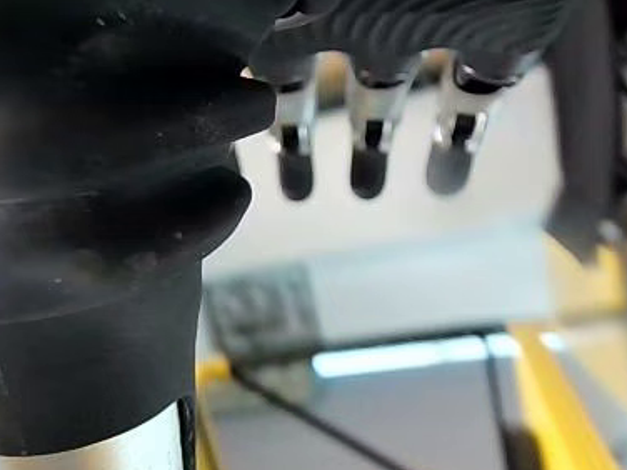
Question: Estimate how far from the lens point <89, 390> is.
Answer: About 7.0 centimeters.

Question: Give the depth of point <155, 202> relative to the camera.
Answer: About 6.4 centimeters.

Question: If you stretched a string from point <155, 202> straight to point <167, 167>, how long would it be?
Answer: About 0.5 centimeters.

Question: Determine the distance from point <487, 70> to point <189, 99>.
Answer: About 8.8 centimeters.

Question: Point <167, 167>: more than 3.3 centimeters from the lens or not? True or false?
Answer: True.

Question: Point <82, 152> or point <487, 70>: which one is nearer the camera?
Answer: Point <82, 152>.

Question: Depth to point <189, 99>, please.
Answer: About 6.1 centimeters.

